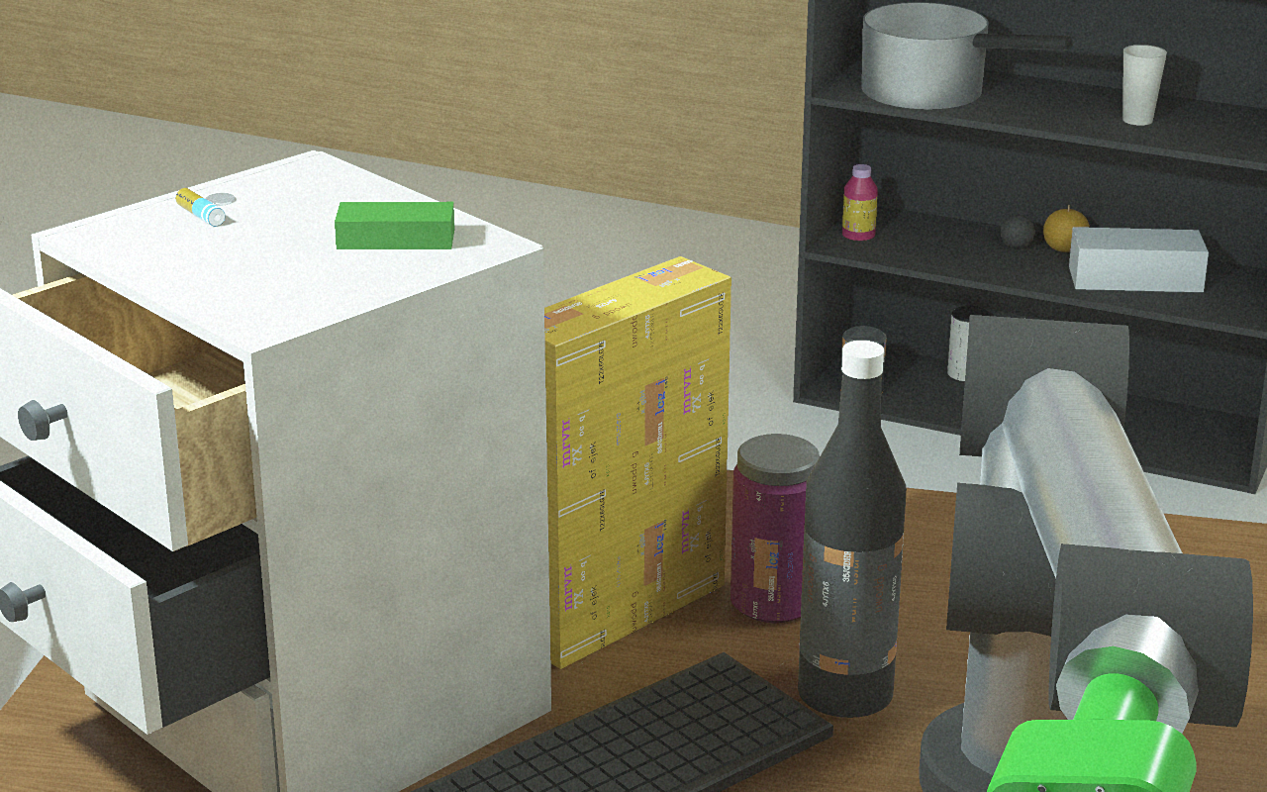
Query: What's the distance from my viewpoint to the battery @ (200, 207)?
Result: 1.63 m.
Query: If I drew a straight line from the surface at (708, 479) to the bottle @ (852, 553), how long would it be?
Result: 0.21 m.
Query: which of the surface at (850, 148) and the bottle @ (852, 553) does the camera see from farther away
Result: The surface at (850, 148).
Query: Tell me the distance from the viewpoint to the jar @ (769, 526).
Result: 1.83 m.
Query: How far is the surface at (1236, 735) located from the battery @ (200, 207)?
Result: 0.88 m.
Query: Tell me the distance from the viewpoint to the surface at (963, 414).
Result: 1.62 m.
